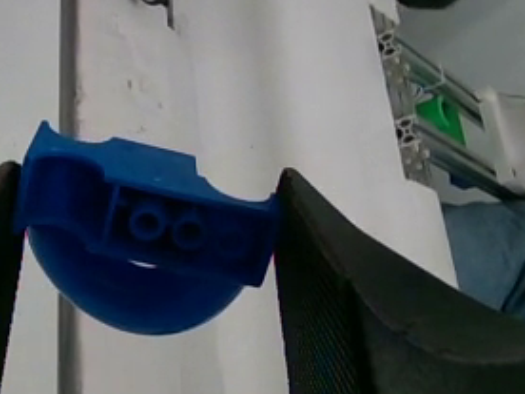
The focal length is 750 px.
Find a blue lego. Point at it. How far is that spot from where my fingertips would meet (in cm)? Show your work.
Where the fingertips would meet: pixel (148, 181), depth ≈ 14.9 cm
Blue lego: pixel (136, 238), depth ≈ 13.4 cm
Ahead = object depth - fingertip depth = 13.4 - 14.9 = -1.5 cm
Right of the fingertips ≈ -0.2 cm
Down from the fingertips ≈ 0.9 cm
Total distance = sqrt(ahead^2 + right^2 + down^2) = sqrt((-1.5)^2 + (-0.2)^2 + 0.9^2) = 1.8 cm
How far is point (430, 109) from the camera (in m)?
1.001
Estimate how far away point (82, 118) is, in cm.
47.5
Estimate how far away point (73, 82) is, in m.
0.489
